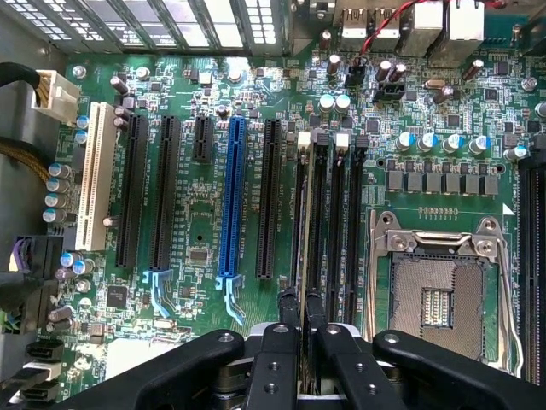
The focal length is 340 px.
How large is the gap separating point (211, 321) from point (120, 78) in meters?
0.160

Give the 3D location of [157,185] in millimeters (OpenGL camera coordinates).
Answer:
(-67, 13, -195)

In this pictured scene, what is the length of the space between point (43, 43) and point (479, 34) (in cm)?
24.6

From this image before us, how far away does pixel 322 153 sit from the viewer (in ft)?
0.611

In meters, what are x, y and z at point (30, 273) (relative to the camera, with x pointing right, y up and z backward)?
(-0.112, -0.030, -0.154)

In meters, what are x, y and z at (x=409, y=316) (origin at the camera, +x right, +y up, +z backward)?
(0.075, -0.059, -0.183)

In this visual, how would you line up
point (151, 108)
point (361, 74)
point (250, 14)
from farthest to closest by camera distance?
point (151, 108) → point (361, 74) → point (250, 14)

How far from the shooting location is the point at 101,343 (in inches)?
7.75

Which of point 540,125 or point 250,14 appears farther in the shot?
point 540,125

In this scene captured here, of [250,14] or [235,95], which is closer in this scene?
[250,14]

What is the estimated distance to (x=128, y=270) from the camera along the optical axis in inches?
7.85

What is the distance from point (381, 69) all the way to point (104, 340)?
0.738 feet

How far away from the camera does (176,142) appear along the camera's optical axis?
0.199m

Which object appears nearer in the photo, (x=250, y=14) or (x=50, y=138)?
(x=250, y=14)

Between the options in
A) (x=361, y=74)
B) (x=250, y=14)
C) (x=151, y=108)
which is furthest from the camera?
(x=151, y=108)

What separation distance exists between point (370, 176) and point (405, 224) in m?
0.033

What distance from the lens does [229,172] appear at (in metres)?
0.191

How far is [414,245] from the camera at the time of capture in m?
0.185

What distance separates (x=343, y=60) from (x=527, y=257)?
15.1cm

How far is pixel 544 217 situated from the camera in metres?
0.180

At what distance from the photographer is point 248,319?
0.192 metres

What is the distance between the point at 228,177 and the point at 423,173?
4.35 inches

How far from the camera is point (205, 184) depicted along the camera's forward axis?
0.659 ft
